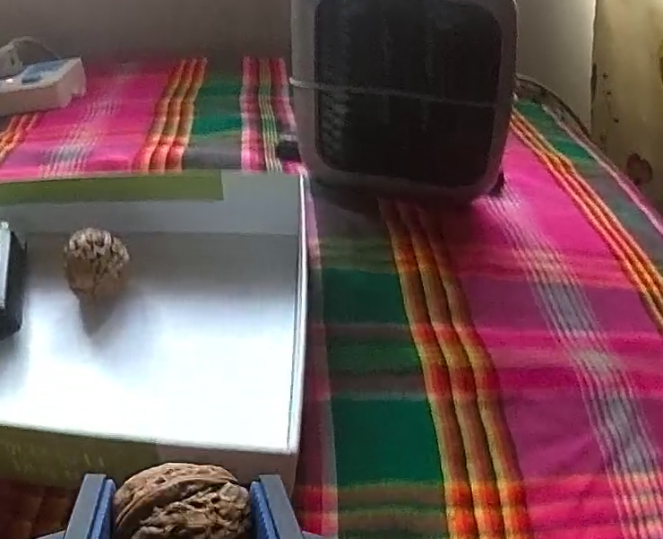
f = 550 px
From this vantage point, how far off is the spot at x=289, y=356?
0.207 m

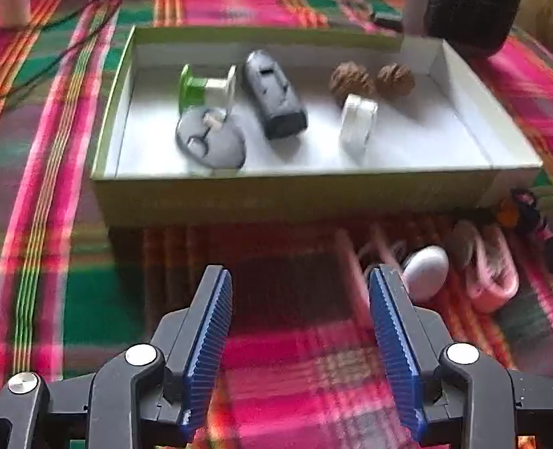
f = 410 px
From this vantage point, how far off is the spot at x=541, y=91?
0.334 m

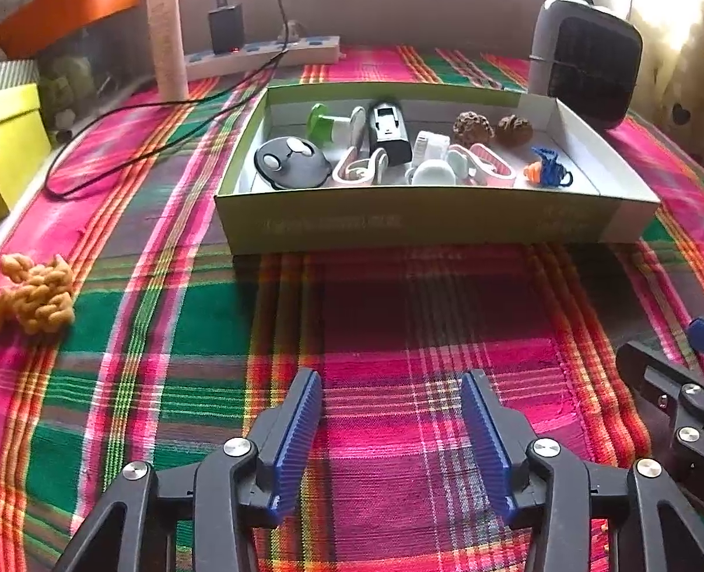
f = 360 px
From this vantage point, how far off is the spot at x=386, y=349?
0.137 m

